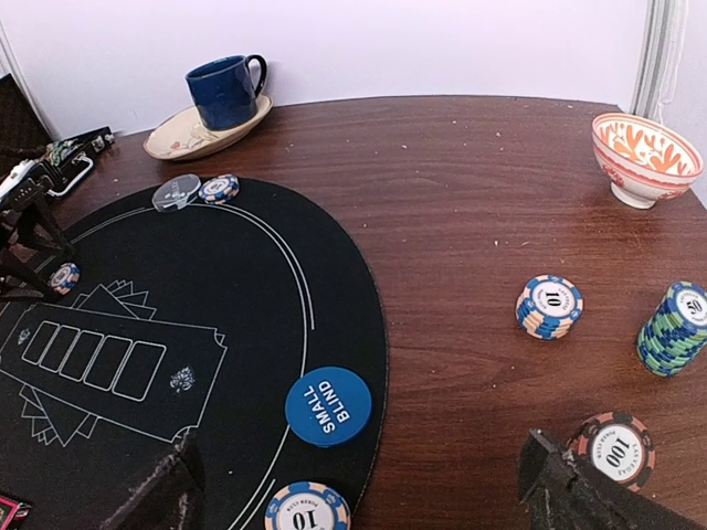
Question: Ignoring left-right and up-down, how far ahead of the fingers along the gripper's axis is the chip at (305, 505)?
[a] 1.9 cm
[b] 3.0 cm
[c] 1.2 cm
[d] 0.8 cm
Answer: [b] 3.0 cm

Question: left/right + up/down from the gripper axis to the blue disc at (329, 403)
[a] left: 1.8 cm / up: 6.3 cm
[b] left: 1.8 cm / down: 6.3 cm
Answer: [b] left: 1.8 cm / down: 6.3 cm

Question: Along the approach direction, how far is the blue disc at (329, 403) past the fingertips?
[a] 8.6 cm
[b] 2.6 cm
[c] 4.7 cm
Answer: [a] 8.6 cm

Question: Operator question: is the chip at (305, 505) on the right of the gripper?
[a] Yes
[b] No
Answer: [b] No

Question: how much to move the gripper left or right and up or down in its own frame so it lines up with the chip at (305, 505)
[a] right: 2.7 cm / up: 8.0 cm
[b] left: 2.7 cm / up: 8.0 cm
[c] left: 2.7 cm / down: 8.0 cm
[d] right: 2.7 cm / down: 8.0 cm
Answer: [c] left: 2.7 cm / down: 8.0 cm

